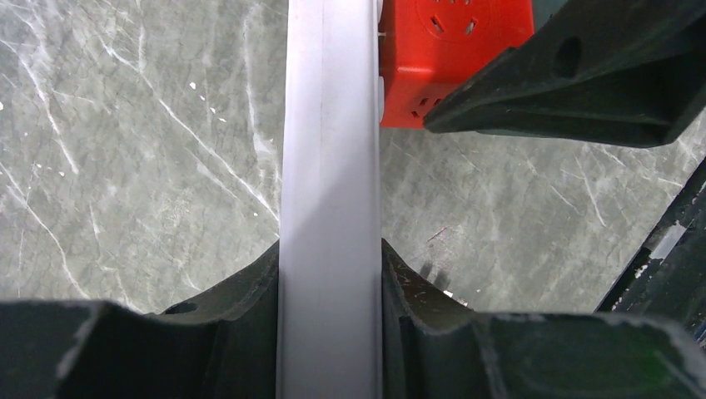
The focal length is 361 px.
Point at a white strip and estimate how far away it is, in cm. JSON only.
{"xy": [330, 209], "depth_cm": 10.5}
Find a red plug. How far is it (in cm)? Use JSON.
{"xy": [453, 58], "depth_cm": 14.1}
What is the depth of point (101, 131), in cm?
24.3
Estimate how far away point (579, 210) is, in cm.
24.7
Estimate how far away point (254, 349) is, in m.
0.081
